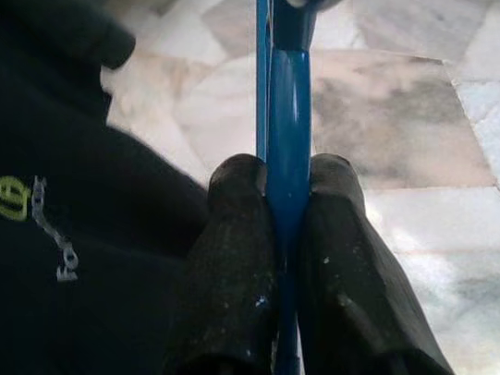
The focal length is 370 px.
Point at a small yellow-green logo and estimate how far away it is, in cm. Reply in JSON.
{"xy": [10, 197], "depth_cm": 21.1}
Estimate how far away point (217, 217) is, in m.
0.071
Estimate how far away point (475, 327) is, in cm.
59.0
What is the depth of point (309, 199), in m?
0.079
